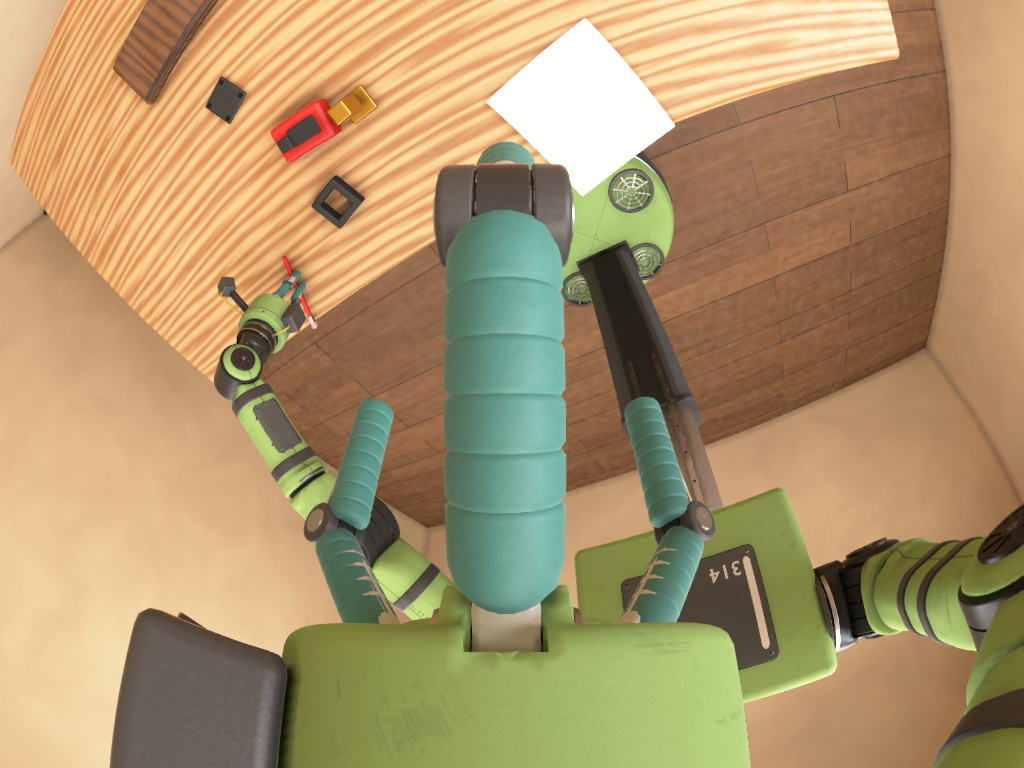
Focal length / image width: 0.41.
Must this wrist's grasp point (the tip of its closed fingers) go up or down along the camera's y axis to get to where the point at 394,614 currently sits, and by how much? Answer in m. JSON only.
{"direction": "down", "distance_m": 0.069}

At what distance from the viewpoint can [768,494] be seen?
0.399 m

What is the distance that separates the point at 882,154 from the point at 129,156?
92.13 inches

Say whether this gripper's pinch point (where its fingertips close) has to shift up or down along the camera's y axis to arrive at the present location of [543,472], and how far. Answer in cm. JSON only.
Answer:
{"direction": "down", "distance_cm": 2.1}

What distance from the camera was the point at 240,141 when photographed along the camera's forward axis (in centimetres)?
47.3

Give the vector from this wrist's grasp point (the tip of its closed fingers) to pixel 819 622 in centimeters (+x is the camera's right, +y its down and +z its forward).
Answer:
(30.4, 24.6, 15.0)

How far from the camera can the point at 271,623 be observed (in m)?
1.651

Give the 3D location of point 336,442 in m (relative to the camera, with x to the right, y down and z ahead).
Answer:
(-1.047, 0.349, 2.317)

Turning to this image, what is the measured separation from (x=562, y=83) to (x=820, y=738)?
2466mm

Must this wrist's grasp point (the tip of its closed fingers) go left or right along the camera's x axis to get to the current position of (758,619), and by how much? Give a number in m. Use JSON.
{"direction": "right", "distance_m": 0.249}

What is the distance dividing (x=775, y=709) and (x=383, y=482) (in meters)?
2.649

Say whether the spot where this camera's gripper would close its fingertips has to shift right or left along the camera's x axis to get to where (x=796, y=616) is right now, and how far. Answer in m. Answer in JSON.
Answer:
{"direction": "right", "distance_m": 0.284}

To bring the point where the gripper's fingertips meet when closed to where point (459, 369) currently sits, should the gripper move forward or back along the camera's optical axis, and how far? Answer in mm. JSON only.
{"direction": "back", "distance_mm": 90}

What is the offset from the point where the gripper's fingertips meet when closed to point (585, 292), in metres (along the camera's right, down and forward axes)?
(0.241, -0.286, 1.188)

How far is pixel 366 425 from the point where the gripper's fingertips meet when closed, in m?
0.056

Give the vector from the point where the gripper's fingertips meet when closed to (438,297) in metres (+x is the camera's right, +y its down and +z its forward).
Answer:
(-0.292, -0.333, 1.486)

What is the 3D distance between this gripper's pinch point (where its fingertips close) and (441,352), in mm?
1727

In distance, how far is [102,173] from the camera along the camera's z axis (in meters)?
0.443

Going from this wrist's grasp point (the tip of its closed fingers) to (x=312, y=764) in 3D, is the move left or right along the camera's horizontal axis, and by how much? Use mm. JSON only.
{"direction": "left", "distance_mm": 21}

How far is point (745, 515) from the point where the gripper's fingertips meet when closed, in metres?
0.407
